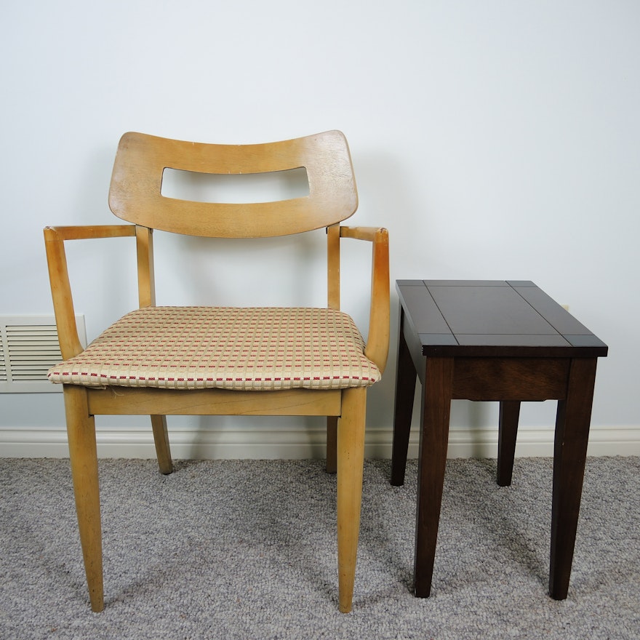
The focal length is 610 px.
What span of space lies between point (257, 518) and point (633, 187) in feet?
3.75

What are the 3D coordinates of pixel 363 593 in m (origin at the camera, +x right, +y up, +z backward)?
(0.08, -0.50, -1.11)

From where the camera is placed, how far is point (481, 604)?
1.08m

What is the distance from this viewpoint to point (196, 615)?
1050 mm

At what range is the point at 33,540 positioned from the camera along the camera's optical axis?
125 centimetres

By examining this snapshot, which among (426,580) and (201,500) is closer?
(426,580)

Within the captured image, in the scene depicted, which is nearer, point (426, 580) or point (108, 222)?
point (426, 580)

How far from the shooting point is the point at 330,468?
4.89 ft

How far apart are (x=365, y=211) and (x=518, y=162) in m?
0.37

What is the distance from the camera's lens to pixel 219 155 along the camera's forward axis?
1258 mm

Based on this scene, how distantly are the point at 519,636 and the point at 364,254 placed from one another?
841 mm

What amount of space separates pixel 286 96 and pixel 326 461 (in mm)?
860

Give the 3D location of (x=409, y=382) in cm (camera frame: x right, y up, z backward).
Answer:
(20, -14, -138)

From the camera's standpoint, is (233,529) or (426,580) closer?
(426,580)

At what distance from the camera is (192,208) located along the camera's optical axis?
1.27m

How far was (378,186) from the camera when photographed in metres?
1.41

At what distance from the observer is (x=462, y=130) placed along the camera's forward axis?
137 centimetres

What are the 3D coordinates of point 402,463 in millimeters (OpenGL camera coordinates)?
(192, -334, -1420)

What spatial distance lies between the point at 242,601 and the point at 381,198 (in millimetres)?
892

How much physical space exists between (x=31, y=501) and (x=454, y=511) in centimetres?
96

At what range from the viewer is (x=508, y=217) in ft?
4.69
